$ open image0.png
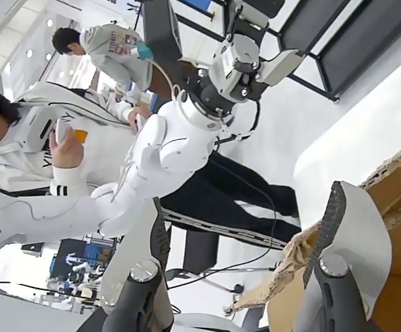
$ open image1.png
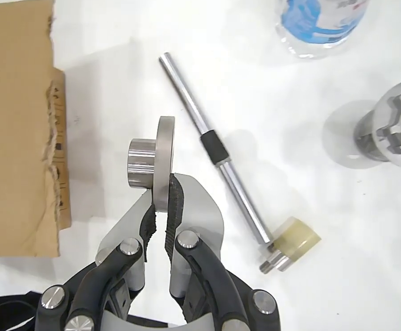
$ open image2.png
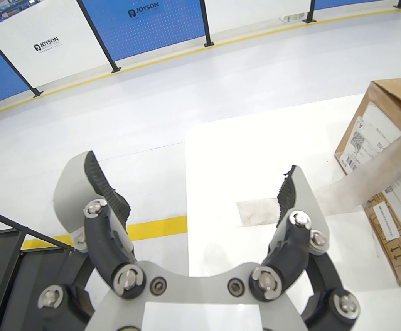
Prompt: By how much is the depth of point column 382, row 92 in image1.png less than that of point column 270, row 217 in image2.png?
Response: 13.5 cm

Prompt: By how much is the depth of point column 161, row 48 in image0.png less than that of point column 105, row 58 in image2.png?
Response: 217.6 cm

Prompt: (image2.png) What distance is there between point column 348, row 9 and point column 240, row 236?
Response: roughly 373.2 cm

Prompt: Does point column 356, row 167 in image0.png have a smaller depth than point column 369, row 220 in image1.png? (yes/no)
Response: no

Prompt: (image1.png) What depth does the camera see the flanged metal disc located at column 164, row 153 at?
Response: roughly 11.6 cm

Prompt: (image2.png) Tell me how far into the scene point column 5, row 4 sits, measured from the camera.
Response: roughly 184.4 cm

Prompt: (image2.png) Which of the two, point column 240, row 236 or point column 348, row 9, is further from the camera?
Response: point column 348, row 9

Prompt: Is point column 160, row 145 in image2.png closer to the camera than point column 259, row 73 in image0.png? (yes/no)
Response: no

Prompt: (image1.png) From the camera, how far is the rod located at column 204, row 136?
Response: roughly 23.0 cm

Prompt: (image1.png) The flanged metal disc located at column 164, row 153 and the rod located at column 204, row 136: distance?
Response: roughly 11.8 cm

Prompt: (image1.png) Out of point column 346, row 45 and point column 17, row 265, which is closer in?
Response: point column 346, row 45

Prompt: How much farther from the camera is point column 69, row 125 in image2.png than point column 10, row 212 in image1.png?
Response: 175.2 cm

